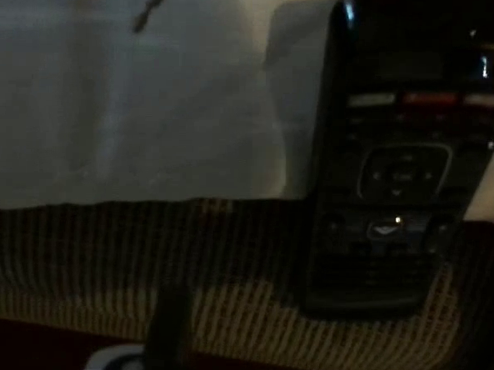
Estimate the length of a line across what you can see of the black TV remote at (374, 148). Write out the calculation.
Physical size ≈ 5.1 cm
Opposite edges: (314, 141), (487, 162)
Size in pixels = √((487 − 314)² + (162 − 141)²) = 174 px
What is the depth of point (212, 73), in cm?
17.8
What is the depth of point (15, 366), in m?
0.460
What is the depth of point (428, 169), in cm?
18.3
